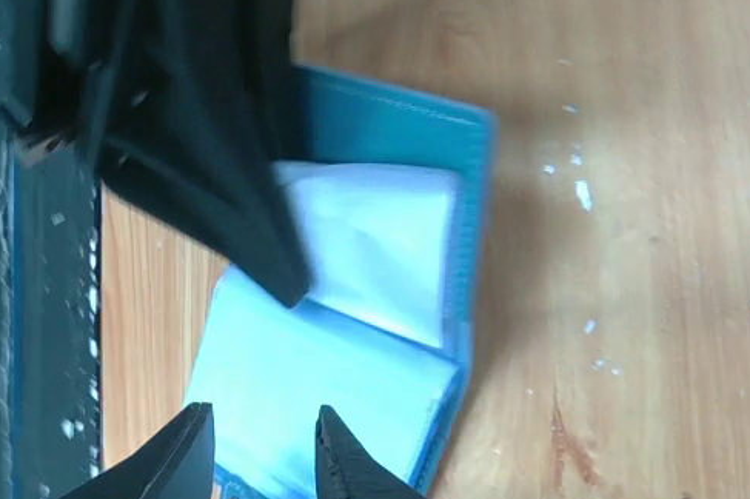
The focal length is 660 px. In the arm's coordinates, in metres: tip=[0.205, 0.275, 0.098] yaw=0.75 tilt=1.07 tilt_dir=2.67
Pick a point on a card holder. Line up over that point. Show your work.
Card holder: pixel (375, 122)
Spot straight below the gripper: (385, 415)
Gap right in the picture ≈ 0.013 m
Gap up in the picture ≈ 0.079 m
Picture right, in the arm's axes = (cos(yaw), sin(yaw)) = (cos(0.75), sin(0.75)) = (0.732, 0.682)
Picture up, in the arm's axes = (-sin(yaw), cos(yaw)) = (-0.682, 0.732)
Move = gap right · picture right + gap up · picture up = 0.013 · (0.732, 0.682) + 0.079 · (-0.682, 0.732) = (-0.044, 0.067) m
Target = tip + move = (0.205, 0.275) + (-0.044, 0.067) = (0.161, 0.342) m
Length of the move = √((-0.044)² + 0.067²) = 0.080 m
Lined up to begin with (within 0.02 m)? 0.080 ≥ 0.02, so no
